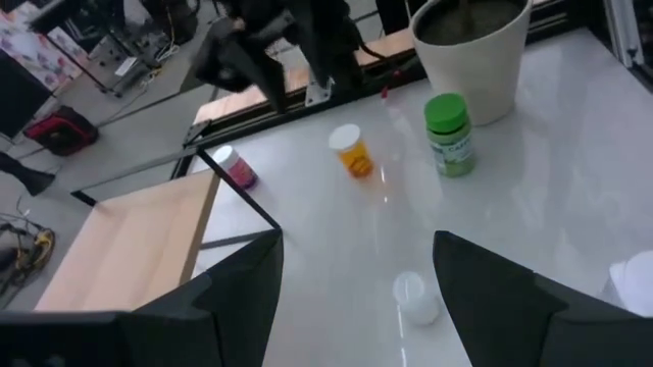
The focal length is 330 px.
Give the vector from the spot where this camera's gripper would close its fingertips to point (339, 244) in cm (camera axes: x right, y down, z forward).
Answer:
(0.2, 5.4, 31.0)

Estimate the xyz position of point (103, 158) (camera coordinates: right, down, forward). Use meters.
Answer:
(-1.958, -0.242, 2.839)

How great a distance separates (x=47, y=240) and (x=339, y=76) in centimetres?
279.6

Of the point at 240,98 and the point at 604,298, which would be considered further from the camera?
the point at 240,98

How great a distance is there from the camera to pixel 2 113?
361.7 centimetres

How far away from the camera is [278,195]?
518mm

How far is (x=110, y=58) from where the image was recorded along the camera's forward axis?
155.63 inches

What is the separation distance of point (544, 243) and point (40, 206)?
11.909 feet

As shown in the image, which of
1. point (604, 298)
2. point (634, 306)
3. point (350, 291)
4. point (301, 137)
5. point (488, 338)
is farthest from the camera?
point (301, 137)

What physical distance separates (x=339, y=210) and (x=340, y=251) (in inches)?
2.42

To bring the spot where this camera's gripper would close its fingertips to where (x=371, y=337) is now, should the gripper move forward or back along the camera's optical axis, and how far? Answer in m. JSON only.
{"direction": "forward", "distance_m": 0.227}

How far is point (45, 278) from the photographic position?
2.127m

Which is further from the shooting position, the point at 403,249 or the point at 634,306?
the point at 403,249

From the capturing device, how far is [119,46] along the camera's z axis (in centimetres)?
373.8

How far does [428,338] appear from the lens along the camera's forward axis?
1.032ft

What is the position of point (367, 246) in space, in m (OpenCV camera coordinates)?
(0.046, 0.072, 0.401)

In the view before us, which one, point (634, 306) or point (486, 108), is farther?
point (486, 108)

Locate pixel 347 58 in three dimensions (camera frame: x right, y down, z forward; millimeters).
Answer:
(30, -211, 544)

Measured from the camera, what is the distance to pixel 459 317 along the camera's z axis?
0.290 ft

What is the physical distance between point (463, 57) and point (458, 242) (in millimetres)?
319

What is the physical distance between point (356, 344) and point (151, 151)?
268.2 cm

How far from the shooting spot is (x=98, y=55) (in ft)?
12.889

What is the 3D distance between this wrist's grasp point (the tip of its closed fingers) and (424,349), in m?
0.255

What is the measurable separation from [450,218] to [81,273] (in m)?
0.411

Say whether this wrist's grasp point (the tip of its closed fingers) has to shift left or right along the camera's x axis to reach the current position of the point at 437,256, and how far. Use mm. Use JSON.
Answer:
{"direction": "right", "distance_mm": 24}

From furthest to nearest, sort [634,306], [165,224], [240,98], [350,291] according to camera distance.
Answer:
[240,98], [350,291], [165,224], [634,306]

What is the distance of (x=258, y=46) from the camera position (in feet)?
0.968
